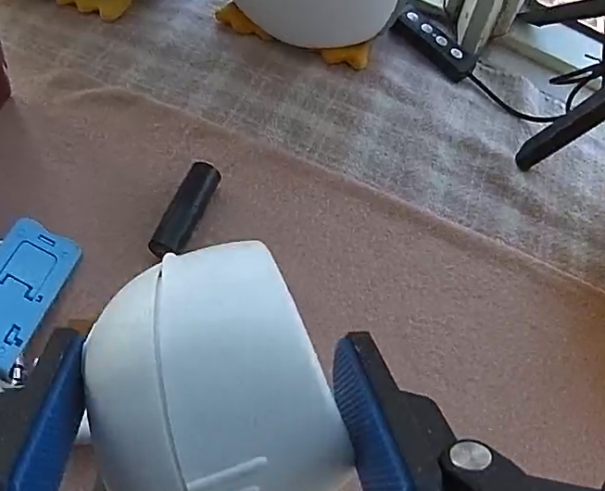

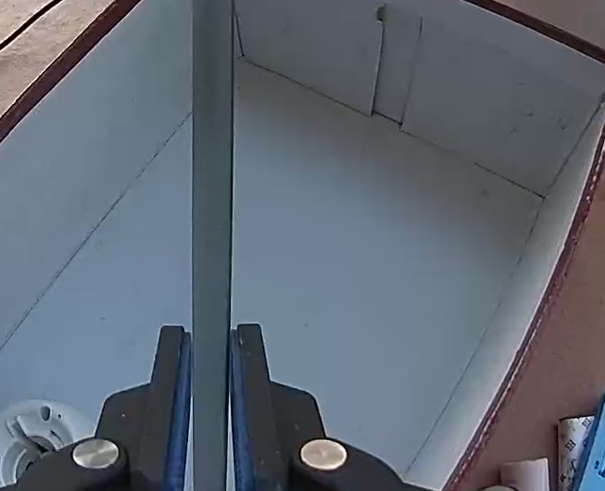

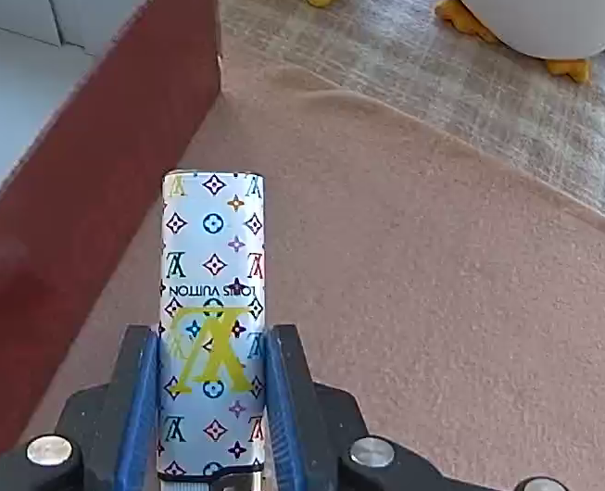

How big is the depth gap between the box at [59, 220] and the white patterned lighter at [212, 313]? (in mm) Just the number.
60
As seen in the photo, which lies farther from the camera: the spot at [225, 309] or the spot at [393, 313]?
spot at [393, 313]
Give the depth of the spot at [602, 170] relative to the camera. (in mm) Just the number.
294
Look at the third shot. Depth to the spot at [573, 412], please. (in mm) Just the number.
234
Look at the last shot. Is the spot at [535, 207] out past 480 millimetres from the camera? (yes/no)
No
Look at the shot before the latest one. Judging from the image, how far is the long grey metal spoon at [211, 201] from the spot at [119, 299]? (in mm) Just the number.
151
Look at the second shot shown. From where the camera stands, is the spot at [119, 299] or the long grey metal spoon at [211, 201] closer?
long grey metal spoon at [211, 201]
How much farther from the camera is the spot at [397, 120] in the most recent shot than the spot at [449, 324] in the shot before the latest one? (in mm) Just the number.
40
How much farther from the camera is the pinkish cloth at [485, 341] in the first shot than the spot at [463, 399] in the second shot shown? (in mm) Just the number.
71
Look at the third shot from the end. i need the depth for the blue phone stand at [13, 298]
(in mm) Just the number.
232
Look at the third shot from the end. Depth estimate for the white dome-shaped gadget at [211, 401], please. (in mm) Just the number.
93
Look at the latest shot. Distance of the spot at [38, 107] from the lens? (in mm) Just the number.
276
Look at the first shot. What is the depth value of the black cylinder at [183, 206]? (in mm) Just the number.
271
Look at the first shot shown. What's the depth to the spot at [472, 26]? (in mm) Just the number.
366
